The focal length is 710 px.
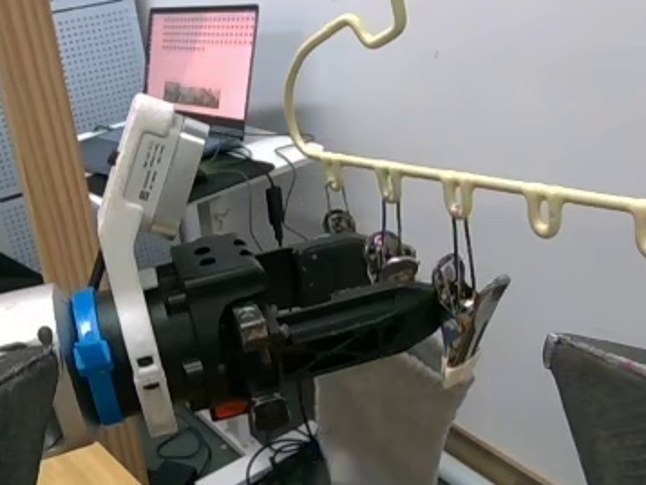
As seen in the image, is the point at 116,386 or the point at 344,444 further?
the point at 344,444

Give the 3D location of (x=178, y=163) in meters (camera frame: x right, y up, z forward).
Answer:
(-0.048, 0.026, 0.234)

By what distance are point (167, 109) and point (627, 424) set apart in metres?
0.18

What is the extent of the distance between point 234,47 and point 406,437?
3.707ft

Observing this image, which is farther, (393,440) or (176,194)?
(393,440)

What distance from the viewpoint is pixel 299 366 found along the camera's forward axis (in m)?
0.24

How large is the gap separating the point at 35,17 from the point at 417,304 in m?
0.35

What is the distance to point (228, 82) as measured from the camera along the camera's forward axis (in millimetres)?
1328

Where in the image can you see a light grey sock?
[384,431]

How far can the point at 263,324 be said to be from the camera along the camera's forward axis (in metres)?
0.23

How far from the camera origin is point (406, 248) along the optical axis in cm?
28.0

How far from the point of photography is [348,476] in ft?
1.14

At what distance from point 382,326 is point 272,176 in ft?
2.96

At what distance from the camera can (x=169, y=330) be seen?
23.4 cm

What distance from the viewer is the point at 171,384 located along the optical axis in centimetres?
23.4

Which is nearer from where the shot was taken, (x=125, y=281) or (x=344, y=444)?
(x=125, y=281)

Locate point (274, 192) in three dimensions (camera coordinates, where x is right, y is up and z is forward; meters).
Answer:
(-0.079, 0.079, 1.130)

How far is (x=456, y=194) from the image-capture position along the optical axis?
24.5 cm
